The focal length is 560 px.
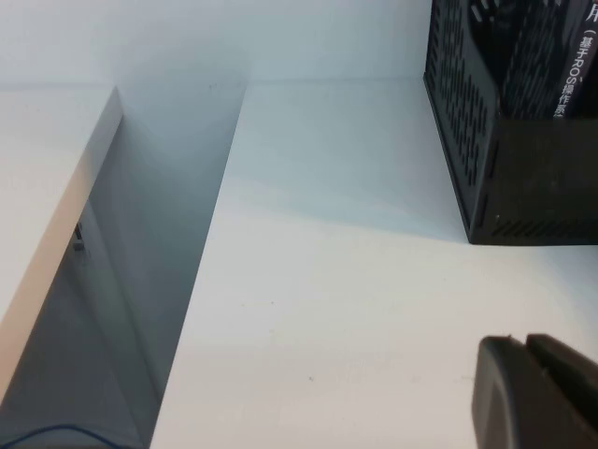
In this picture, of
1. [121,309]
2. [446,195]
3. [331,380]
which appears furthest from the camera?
[121,309]

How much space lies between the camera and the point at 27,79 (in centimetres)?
54.2

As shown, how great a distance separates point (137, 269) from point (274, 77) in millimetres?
301

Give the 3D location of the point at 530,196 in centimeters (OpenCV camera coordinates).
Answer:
(13.7, -2.1, 33.2)

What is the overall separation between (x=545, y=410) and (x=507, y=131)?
254 mm

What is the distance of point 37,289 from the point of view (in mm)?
361

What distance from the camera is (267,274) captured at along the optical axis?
0.34 meters

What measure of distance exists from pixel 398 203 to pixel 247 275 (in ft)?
0.40

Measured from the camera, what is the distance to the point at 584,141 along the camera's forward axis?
0.31 metres

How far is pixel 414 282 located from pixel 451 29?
0.20 meters

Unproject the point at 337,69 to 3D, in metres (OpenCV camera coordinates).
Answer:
(0.039, -0.151, 0.525)

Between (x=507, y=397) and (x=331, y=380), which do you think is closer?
(x=507, y=397)

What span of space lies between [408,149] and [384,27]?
13.0cm

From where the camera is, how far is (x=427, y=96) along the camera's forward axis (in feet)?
1.65

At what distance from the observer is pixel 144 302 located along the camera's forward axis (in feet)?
2.38

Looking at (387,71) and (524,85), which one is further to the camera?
(387,71)

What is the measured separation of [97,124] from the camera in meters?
0.49

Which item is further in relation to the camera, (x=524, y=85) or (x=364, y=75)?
(x=364, y=75)

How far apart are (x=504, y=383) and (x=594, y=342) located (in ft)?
0.78

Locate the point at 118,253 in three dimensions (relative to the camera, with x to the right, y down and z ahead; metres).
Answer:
(-0.211, 0.026, 0.674)

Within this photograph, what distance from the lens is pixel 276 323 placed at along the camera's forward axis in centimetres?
31.1

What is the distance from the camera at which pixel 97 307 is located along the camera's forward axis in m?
0.56

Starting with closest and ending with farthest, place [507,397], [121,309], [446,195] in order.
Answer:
[507,397], [446,195], [121,309]
